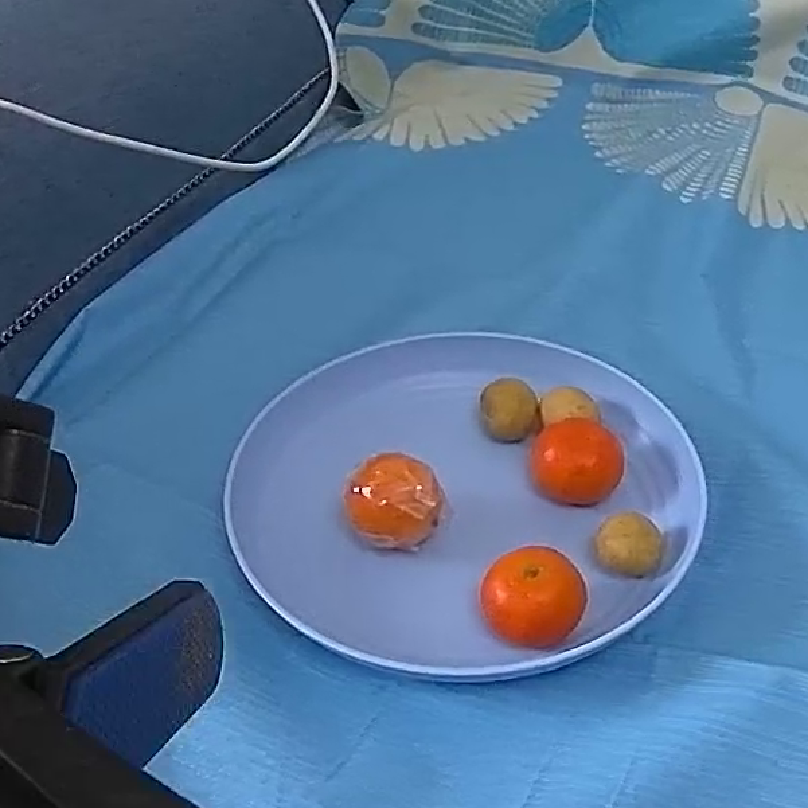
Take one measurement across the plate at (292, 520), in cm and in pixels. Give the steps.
Real size ≈ 19.4 cm
Edges: (222, 507), (709, 507)
Size in pixels = 709 - 222 = 487 px
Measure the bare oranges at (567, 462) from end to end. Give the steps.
Real size ≈ 4.0 cm
Edges: (529, 462), (625, 462)
Size in pixels = 625 - 529 = 96 px
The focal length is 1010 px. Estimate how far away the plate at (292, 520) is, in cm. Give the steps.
Distance = focal length · real size / size in pixels = 1010 · 19.4 / 487 = 40.2 cm
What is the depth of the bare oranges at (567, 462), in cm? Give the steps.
Distance = focal length · real size / size in pixels = 1010 · 4.0 / 96 = 42.1 cm
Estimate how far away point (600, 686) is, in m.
0.348
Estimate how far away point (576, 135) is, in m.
0.699
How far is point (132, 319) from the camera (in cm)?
51.3
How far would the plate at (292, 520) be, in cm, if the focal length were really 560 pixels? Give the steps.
Distance = focal length · real size / size in pixels = 560 · 19.4 / 487 = 22.3 cm
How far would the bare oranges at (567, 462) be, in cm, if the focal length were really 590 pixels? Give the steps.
Distance = focal length · real size / size in pixels = 590 · 4.0 / 96 = 24.6 cm
